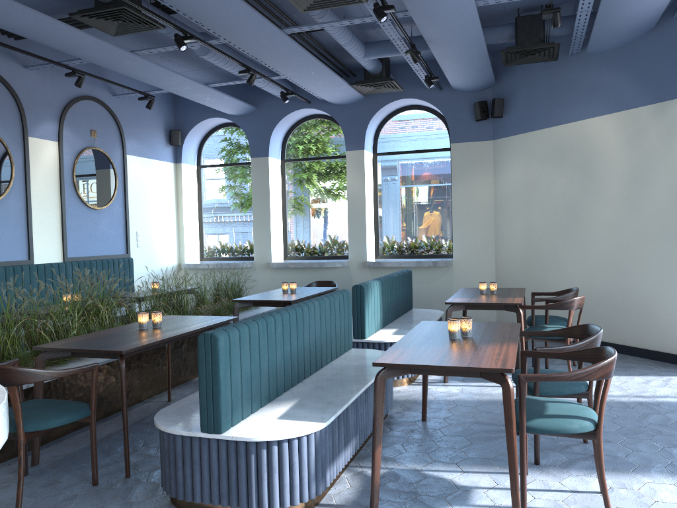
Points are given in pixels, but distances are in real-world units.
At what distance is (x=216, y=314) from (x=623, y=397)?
428 cm

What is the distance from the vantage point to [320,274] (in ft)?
30.1

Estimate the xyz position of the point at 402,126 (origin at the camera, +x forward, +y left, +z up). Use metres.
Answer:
(9.18, -1.01, 2.00)

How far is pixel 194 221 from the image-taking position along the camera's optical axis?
10226 millimetres

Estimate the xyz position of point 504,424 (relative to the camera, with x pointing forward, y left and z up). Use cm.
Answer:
(426, -120, -124)

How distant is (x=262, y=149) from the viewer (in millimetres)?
9406

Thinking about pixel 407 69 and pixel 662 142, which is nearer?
pixel 662 142

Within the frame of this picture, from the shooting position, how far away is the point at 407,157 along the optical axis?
917 centimetres

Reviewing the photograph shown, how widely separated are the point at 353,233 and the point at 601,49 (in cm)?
414

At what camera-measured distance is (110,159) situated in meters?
8.35

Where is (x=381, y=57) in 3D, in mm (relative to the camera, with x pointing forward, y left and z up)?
(7247, -527, 2423)

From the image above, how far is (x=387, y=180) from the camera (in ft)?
30.5

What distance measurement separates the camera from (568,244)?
7.15 meters

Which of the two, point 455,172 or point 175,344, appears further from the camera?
point 455,172

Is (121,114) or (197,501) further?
(121,114)

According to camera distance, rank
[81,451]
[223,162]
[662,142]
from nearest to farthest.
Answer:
1. [81,451]
2. [662,142]
3. [223,162]

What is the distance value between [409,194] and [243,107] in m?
2.92

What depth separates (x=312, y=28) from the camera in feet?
19.3

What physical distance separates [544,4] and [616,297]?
3.37m

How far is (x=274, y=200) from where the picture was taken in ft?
31.4

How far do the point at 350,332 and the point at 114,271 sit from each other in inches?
187

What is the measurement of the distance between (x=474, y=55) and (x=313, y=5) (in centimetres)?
238

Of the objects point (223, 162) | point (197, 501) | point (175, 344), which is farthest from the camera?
point (223, 162)
